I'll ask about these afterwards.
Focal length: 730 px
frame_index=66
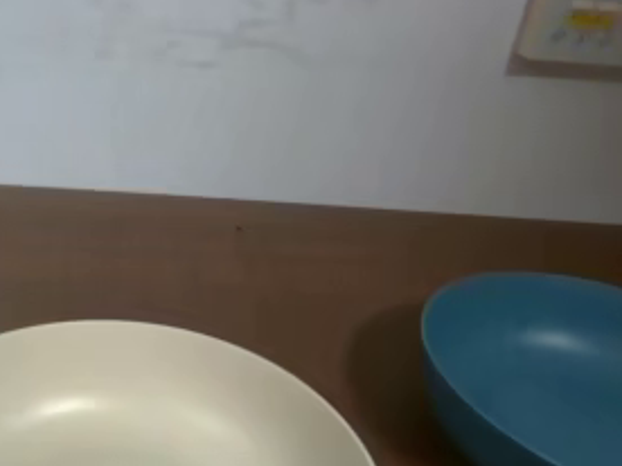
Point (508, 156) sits 68.3 cm from the camera.
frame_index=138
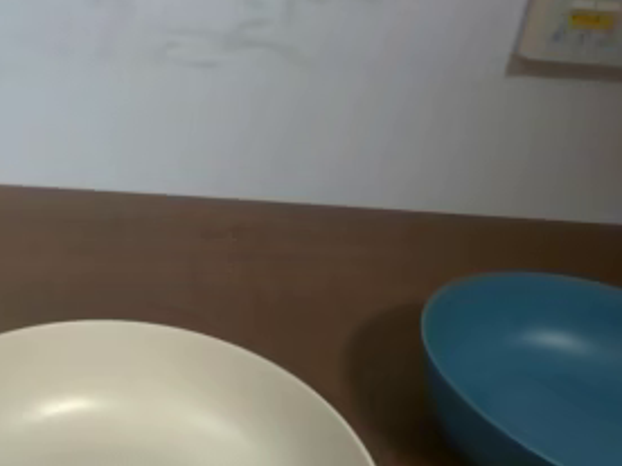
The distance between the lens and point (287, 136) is 62.6 cm.
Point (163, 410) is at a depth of 34.1 cm.
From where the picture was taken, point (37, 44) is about 54.3 cm away.
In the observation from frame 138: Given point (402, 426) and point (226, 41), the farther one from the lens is point (226, 41).
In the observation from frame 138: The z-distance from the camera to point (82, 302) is 44.5 cm.
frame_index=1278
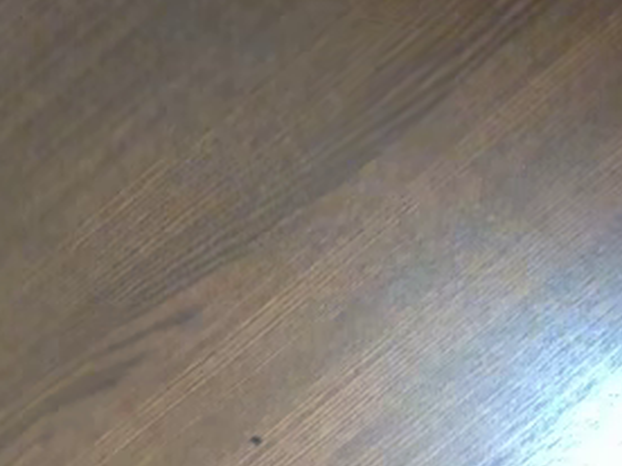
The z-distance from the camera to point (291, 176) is 37.7 cm.
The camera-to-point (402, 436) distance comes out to 37.1 cm.
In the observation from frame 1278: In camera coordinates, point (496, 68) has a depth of 39.5 cm.
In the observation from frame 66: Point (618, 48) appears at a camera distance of 65.7 cm.
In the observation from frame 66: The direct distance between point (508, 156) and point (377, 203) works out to 11.7 cm.
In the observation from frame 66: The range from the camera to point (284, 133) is 62.5 cm.
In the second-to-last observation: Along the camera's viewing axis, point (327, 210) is 64.9 cm out.
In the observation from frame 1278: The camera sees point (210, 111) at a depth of 37.5 cm.
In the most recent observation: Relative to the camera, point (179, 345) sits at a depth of 36.2 cm.
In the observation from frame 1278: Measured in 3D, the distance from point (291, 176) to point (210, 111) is 5.3 cm.
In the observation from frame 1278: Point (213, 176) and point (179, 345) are 8.7 cm apart.
